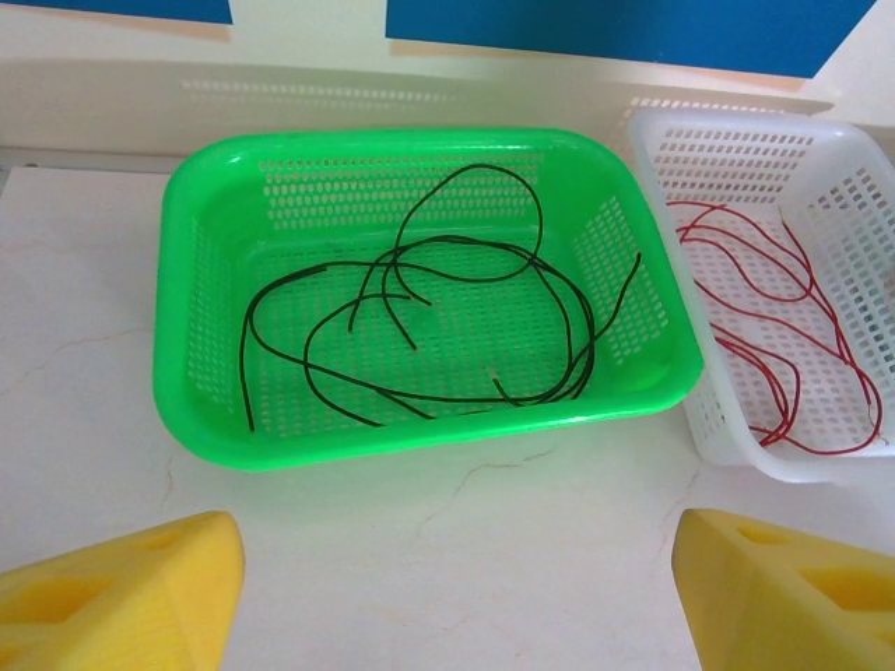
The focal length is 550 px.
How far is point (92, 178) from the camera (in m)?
0.507
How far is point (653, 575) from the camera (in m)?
0.409
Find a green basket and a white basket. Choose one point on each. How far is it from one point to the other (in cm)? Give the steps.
Green basket: pixel (196, 210), depth ≈ 40.5 cm
White basket: pixel (839, 154), depth ≈ 54.6 cm
Difference across the image ≈ 58.6 cm
Depth difference = 54.6 - 40.5 = 14.1 cm
Straight-line distance = √(difference across the image² + depth difference²) = √(58.6² + 14.1²) = 60.3 cm
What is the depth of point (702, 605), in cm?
8.5
